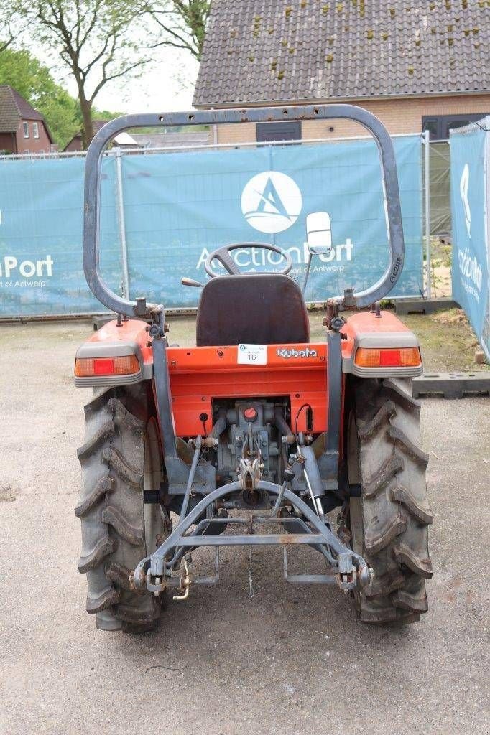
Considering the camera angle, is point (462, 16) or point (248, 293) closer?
point (248, 293)

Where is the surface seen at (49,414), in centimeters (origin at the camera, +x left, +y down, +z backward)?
(174, 42, -755)

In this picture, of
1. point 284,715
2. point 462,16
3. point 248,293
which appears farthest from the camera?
point 462,16

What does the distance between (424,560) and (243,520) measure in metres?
0.73

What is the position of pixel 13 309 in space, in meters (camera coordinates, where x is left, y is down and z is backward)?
(3.26, -0.82, -11.89)

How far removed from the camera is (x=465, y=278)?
989 centimetres

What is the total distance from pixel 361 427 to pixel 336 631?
914 mm

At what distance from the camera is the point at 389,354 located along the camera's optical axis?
339 cm

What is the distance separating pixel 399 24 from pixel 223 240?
14.4 m

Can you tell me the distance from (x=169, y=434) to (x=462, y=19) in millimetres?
21966

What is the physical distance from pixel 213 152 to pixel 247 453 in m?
8.10

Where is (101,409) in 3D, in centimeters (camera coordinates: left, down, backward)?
(62, 18, -368)

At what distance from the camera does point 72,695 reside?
10.9 feet

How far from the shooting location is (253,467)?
330 cm

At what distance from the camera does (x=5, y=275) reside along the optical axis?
11.8 meters

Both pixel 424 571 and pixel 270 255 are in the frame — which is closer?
pixel 424 571

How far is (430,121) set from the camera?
22.1 metres

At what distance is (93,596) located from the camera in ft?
11.2

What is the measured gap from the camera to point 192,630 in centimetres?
375

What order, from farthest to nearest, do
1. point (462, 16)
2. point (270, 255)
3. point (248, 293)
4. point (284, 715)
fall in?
point (462, 16) → point (270, 255) → point (248, 293) → point (284, 715)

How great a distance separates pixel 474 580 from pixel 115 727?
1.90 metres

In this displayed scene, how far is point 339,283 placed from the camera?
37.1ft

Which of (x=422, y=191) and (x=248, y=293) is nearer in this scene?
(x=248, y=293)
